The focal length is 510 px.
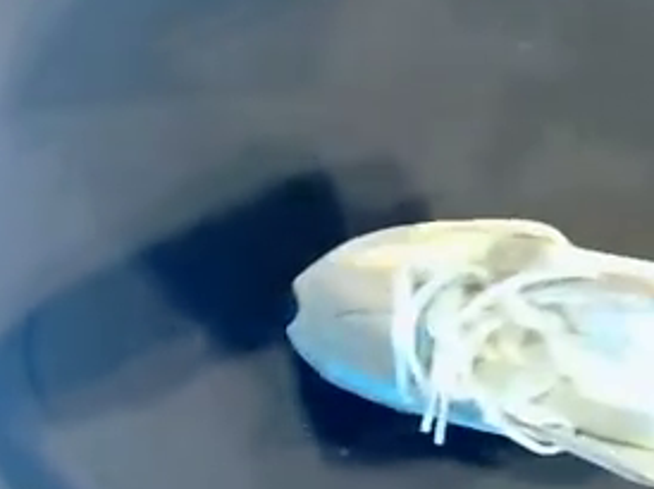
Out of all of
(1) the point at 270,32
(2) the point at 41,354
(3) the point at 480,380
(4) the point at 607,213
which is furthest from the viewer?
(2) the point at 41,354

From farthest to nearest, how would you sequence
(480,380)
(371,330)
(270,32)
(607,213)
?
(270,32) > (607,213) > (371,330) > (480,380)

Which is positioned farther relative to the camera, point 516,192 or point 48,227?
point 48,227

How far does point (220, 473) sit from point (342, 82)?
0.270 meters

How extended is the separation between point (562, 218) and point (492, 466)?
0.499ft

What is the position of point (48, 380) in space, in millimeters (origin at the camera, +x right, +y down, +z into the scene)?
(-250, 102, 382)

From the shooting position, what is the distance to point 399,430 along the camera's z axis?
283 mm

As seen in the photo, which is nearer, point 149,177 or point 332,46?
point 332,46

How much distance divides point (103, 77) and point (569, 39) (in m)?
0.355

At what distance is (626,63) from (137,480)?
451 mm

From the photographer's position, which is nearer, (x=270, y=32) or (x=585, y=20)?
(x=585, y=20)

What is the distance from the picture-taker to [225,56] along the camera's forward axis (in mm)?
345

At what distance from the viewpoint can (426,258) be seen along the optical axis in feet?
0.727

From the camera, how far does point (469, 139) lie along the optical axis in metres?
0.285

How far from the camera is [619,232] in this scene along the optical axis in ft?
0.827

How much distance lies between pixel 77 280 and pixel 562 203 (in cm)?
35.6

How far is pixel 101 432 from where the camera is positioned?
14.12 inches

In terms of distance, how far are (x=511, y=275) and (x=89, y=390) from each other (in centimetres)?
33.3

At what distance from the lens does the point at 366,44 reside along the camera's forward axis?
31.1cm

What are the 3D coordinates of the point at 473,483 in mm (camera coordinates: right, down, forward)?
(83, 141, 266)

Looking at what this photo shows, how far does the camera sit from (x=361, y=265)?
23.6cm

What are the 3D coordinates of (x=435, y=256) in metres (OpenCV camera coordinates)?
(0.048, 0.005, 0.222)

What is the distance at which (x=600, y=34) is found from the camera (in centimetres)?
26.5
